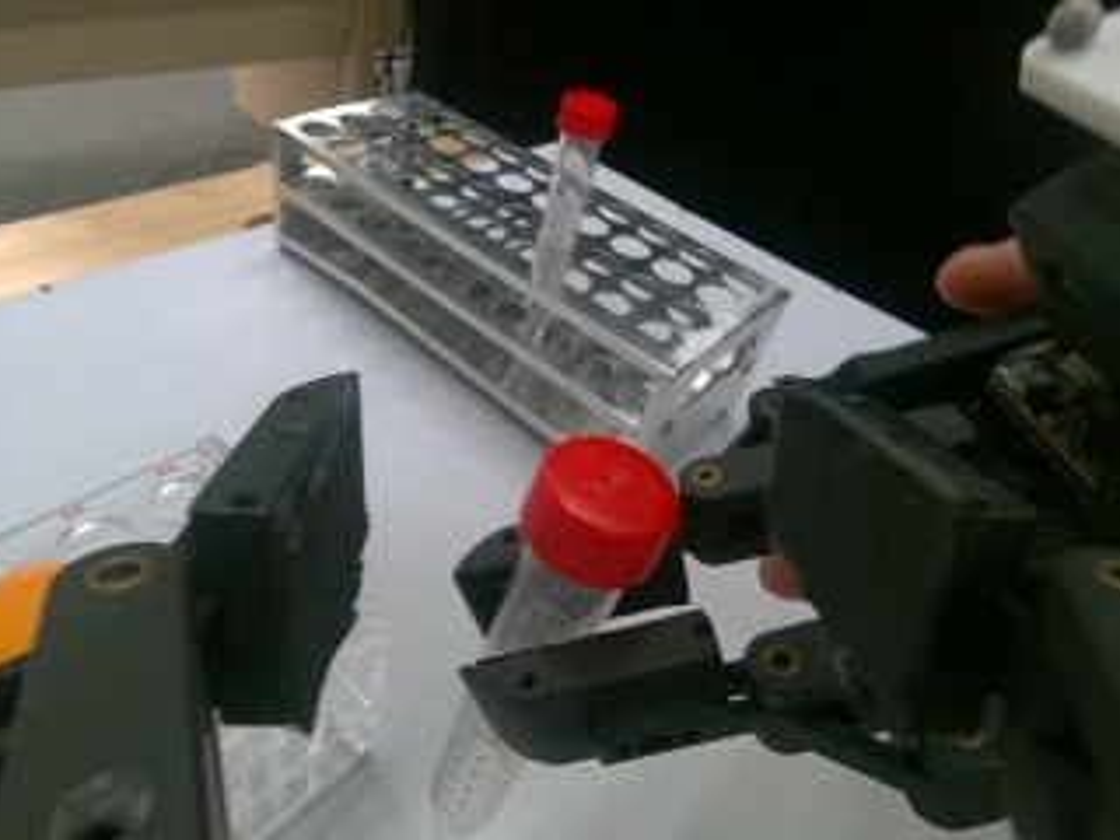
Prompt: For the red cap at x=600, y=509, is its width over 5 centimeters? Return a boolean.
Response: False

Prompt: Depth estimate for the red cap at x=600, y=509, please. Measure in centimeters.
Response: It's 10.3 centimeters away.

